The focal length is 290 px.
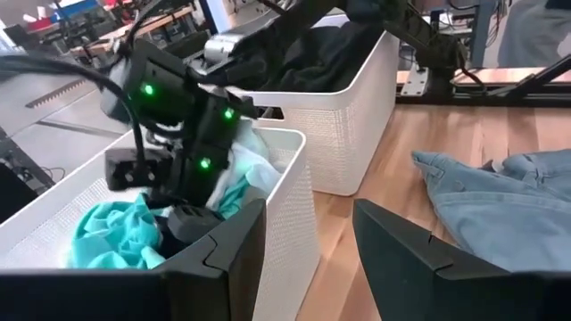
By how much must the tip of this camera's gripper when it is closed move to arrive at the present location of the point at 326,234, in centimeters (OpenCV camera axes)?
(5.6, 10.2, 37.6)

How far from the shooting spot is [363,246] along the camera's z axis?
96 mm

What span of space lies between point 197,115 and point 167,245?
4.91 inches

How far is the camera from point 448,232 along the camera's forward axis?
0.432 m

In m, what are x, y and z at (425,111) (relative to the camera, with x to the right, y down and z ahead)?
(0.329, -0.123, 0.689)

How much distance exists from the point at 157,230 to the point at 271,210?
0.109 m

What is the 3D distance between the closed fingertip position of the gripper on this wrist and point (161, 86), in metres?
0.198

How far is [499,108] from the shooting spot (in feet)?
2.067

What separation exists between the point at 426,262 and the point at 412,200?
477mm

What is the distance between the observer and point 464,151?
1.830 feet

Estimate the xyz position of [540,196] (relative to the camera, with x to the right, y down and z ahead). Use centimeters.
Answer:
(33.6, 4.5, 38.1)

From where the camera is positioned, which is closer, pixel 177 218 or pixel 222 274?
pixel 222 274

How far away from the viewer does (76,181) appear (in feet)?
1.265

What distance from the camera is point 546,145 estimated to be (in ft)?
1.698

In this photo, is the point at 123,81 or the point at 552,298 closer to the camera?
the point at 552,298

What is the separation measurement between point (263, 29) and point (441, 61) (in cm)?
45.2

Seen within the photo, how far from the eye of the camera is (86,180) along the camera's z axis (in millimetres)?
395

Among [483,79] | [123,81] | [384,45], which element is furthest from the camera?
[483,79]

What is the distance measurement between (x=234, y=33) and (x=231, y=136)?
0.129 metres

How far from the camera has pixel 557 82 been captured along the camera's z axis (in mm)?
608

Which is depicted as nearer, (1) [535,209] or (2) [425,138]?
(1) [535,209]

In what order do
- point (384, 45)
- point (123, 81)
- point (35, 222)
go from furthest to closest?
point (384, 45) → point (35, 222) → point (123, 81)

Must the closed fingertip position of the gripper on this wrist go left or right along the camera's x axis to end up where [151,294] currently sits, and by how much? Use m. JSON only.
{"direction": "left", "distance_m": 0.026}

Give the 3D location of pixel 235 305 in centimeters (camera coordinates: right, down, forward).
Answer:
(-1.1, 3.1, 6.3)

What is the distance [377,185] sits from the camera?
544 mm

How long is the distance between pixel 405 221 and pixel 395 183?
48.5 cm

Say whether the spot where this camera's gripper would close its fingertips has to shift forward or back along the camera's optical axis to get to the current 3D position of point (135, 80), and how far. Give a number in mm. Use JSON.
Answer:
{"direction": "forward", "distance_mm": 123}
